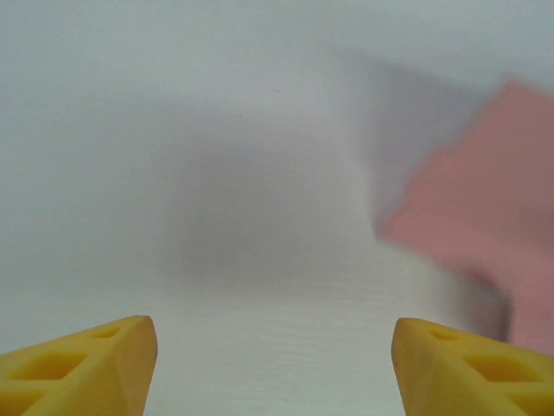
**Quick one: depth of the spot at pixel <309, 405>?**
The spot at pixel <309, 405> sits about 161 mm away.

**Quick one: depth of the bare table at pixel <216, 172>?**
The bare table at pixel <216, 172> sits about 175 mm away.

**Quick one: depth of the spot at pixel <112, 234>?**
The spot at pixel <112, 234> sits about 160 mm away.

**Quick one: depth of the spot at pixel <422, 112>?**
The spot at pixel <422, 112> sits about 207 mm away.

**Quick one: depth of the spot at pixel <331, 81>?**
The spot at pixel <331, 81> sits about 199 mm away.

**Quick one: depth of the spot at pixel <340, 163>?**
The spot at pixel <340, 163> sits about 190 mm away.

